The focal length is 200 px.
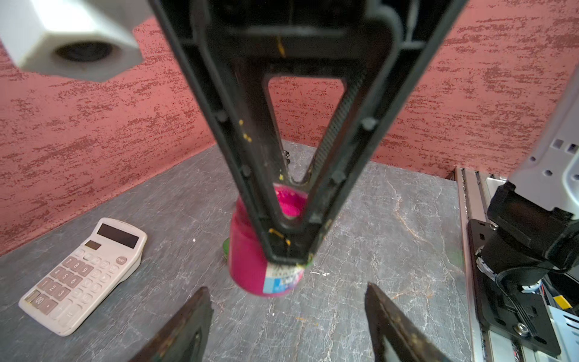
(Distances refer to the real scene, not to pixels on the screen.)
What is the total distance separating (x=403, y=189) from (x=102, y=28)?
1.784ft

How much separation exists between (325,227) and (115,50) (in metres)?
0.107

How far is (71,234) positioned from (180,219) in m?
0.211

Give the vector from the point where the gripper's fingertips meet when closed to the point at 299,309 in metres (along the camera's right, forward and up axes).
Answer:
(0.016, 0.188, -0.119)

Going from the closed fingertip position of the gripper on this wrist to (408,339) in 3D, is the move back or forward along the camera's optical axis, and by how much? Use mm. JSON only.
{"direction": "back", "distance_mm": 32}

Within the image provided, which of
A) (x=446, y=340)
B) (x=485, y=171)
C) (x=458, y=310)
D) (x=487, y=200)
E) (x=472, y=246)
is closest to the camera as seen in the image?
(x=446, y=340)

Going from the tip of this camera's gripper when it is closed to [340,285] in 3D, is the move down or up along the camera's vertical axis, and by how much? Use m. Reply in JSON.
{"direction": "down", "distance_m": 0.101}

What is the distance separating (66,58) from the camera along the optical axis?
0.250 ft

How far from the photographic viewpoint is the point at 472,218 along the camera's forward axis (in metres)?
0.407

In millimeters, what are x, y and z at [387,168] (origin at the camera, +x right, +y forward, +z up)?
(275, 562, 27)

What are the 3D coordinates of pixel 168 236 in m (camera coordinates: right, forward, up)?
(-0.231, 0.394, -0.104)

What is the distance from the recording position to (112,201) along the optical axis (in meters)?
0.484

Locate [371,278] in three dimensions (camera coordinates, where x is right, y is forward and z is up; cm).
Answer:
(13.1, 31.6, -14.4)

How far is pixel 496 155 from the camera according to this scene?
498mm

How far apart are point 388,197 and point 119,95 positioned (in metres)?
0.671

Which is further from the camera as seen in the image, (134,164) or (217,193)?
(134,164)

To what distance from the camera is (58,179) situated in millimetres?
434

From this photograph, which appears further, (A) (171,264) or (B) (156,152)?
(B) (156,152)

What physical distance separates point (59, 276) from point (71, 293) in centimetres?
4.7

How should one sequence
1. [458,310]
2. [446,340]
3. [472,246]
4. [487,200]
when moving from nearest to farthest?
[446,340], [458,310], [472,246], [487,200]

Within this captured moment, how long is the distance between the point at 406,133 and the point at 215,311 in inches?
23.90

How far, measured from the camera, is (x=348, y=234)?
384mm

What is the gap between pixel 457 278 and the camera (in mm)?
312

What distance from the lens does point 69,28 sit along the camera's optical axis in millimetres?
65

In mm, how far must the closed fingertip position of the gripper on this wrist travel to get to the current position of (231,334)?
228

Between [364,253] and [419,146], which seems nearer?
[364,253]

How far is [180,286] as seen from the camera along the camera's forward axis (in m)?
0.314
